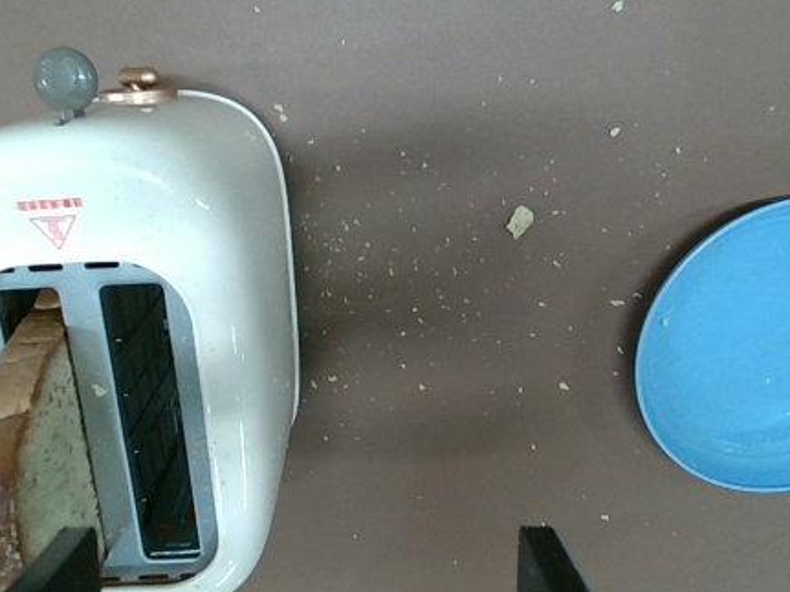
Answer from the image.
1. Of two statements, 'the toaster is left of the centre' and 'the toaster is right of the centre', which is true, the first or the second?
The first
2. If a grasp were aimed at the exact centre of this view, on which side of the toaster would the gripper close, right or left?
Right
